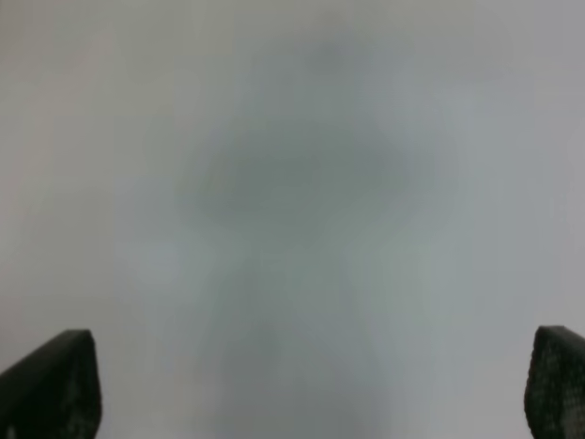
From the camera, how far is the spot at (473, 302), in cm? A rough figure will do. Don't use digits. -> Thirty-seven centimetres.
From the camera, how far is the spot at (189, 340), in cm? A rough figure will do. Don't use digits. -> Thirty-five centimetres.
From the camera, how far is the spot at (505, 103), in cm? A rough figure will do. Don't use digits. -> Forty-four centimetres.
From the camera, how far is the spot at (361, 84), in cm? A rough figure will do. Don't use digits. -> Forty-four centimetres.
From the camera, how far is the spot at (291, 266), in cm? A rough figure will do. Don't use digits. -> Thirty-eight centimetres.
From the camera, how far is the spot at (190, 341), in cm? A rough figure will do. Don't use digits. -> Thirty-five centimetres.
